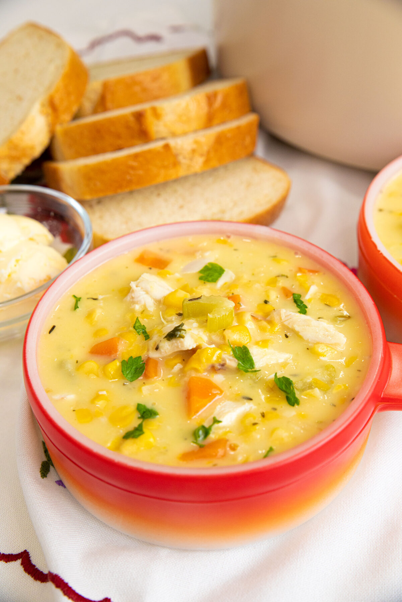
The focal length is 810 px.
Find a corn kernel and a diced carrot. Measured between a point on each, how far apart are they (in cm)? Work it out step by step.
Corn kernel: pixel (203, 359), depth ≈ 26.6 cm
Diced carrot: pixel (206, 451), depth ≈ 24.5 cm
Offset across the image ≈ 2.7 cm
Depth offset = 26.6 - 24.5 = 2.1 cm
Total distance = √(offset across the image² + depth offset²) = √(2.7² + 2.1²) = 3.4 cm
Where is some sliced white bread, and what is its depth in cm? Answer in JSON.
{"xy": [153, 160], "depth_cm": 41.8}
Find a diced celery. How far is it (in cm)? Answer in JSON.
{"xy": [210, 311], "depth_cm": 28.1}
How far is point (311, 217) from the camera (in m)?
0.41
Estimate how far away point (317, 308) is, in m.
0.29
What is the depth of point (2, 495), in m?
0.28
